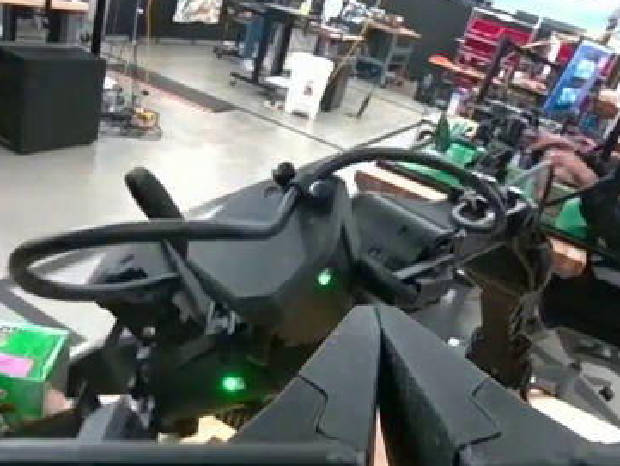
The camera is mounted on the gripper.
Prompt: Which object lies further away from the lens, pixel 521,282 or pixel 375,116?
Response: pixel 375,116

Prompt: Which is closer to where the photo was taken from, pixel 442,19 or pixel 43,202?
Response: pixel 43,202

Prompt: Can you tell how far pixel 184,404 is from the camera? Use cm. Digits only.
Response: 29.7

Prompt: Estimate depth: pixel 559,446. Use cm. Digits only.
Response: 5.4

